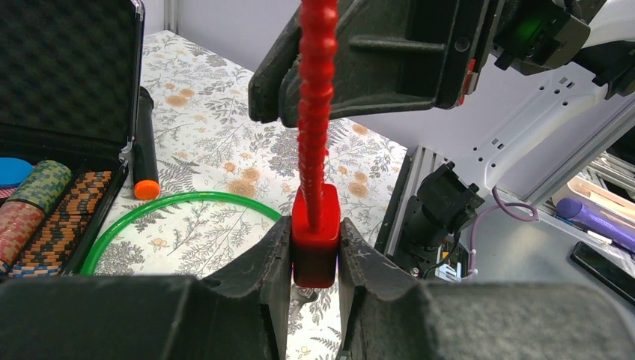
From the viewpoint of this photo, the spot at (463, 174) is 457 millimetres away.
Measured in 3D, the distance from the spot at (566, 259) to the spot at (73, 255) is 841 millimetres.
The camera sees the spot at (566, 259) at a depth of 658 millimetres.
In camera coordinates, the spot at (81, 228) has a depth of 371 millimetres.
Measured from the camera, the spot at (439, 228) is 505 millimetres away.
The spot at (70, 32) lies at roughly 406 millimetres from the camera.
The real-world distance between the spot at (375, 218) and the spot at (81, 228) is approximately 430 millimetres.
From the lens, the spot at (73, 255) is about 345 millimetres away.
